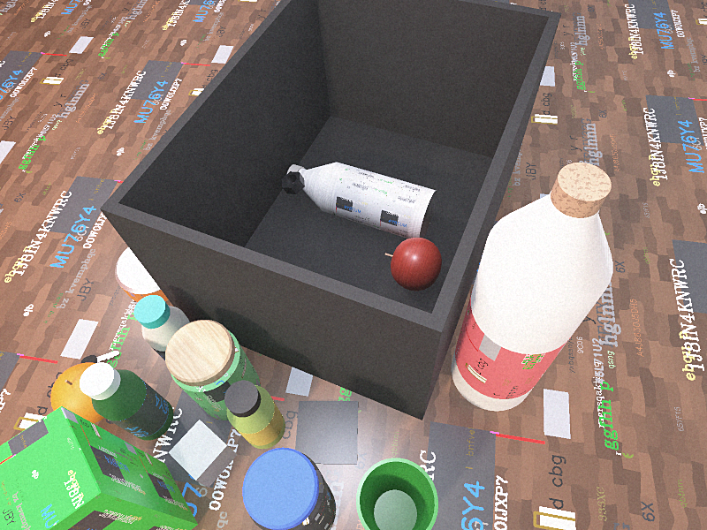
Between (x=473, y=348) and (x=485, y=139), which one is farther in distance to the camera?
(x=485, y=139)

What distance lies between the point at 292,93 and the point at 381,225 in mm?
207

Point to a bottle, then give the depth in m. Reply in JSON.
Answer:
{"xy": [126, 401], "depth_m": 0.465}

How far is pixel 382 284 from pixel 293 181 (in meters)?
0.18

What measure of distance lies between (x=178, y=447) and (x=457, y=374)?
289mm

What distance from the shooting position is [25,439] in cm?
34.5

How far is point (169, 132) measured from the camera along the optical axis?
1.548ft

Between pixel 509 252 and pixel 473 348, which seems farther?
pixel 473 348

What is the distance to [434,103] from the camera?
0.69 metres

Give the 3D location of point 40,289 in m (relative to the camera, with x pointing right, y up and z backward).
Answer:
(-0.402, -0.031, -0.650)

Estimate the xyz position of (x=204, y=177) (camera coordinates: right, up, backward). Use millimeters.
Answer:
(-156, 92, -533)

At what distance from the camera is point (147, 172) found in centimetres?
45.0

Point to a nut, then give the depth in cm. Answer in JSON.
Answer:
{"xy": [291, 180], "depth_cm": 65.9}

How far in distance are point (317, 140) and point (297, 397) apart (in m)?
0.39

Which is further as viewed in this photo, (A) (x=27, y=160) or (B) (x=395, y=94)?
(A) (x=27, y=160)

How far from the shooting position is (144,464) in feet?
1.49

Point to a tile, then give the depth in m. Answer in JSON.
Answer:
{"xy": [328, 431], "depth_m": 0.532}

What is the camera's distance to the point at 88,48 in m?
0.93

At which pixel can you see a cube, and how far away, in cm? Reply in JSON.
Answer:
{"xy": [202, 454], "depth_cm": 48.9}

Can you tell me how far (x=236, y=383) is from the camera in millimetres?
458

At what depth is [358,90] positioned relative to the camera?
0.73 meters
